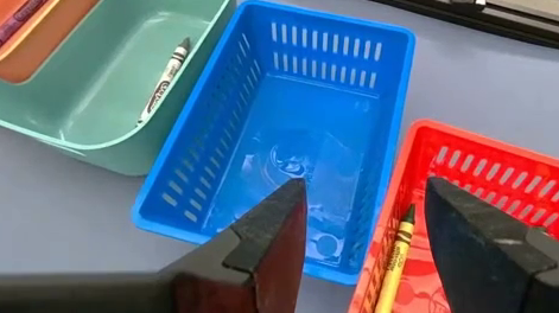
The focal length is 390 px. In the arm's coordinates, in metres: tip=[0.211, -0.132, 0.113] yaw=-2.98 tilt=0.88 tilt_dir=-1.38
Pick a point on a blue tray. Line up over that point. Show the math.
Blue tray: pixel (293, 122)
Going straight down, the gripper lands at: (363, 252)
Gap right in the picture ≈ -0.043 m
Gap up in the picture ≈ 0.099 m
Picture right, in the arm's axes = (cos(yaw), sin(yaw)) = (cos(-2.98), sin(-2.98)) = (-0.987, -0.161)
Picture up, in the arm's axes = (-sin(yaw), cos(yaw)) = (0.161, -0.987)
Move = gap right × picture right + gap up × picture up = -0.043 × (-0.987, -0.161) + 0.099 × (0.161, -0.987) = (0.058, -0.091) m
Target = tip + move = (0.211, -0.132) + (0.058, -0.091) = (0.269, -0.223) m
Length of the move = √(0.058² + (-0.091)²) = 0.108 m
Lined up before the move (within 0.02 m)? 0.108 ≥ 0.02, so no
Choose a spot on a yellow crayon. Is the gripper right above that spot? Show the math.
Yellow crayon: pixel (392, 273)
Going straight down, the gripper lands at: (363, 252)
Gap right in the picture ≈ 0.017 m
Gap up in the picture ≈ -0.001 m
Picture right, in the arm's axes = (cos(yaw), sin(yaw)) = (cos(-2.98), sin(-2.98)) = (-0.987, -0.161)
Picture up, in the arm's axes = (-sin(yaw), cos(yaw)) = (0.161, -0.987)
Move = gap right × picture right + gap up × picture up = 0.017 × (-0.987, -0.161) + (-0.001) × (0.161, -0.987) = (-0.017, -0.002) m
Target = tip + move = (0.211, -0.132) + (-0.017, -0.002) = (0.194, -0.134) m
Length of the move = √((-0.017)² + (-0.002)²) = 0.017 m
Lined up (within 0.02 m)? 0.017 < 0.02, so yes
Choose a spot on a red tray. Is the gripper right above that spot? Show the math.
Red tray: pixel (525, 204)
Going straight down, the gripper lands at: (363, 252)
Gap right in the picture ≈ 0.093 m
Gap up in the picture ≈ 0.035 m
Picture right, in the arm's axes = (cos(yaw), sin(yaw)) = (cos(-2.98), sin(-2.98)) = (-0.987, -0.161)
Picture up, in the arm's axes = (-sin(yaw), cos(yaw)) = (0.161, -0.987)
Move = gap right × picture right + gap up × picture up = 0.093 × (-0.987, -0.161) + 0.035 × (0.161, -0.987) = (-0.086, -0.050) m
Target = tip + move = (0.211, -0.132) + (-0.086, -0.050) = (0.125, -0.182) m
Length of the move = √((-0.086)² + (-0.050)²) = 0.099 m
Lined up (within 0.02 m)? 0.099 ≥ 0.02, so no
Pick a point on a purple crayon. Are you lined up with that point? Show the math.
Purple crayon: pixel (14, 20)
Going straight down, the gripper lands at: (363, 252)
Gap right in the picture ≈ -0.258 m
Gap up in the picture ≈ 0.181 m
Picture right, in the arm's axes = (cos(yaw), sin(yaw)) = (cos(-2.98), sin(-2.98)) = (-0.987, -0.161)
Picture up, in the arm's axes = (-sin(yaw), cos(yaw)) = (0.161, -0.987)
Move = gap right × picture right + gap up × picture up = -0.258 × (-0.987, -0.161) + 0.181 × (0.161, -0.987) = (0.284, -0.137) m
Target = tip + move = (0.211, -0.132) + (0.284, -0.137) = (0.495, -0.269) m
Length of the move = √(0.284² + (-0.137)²) = 0.315 m
Lined up (within 0.02 m)? 0.315 ≥ 0.02, so no
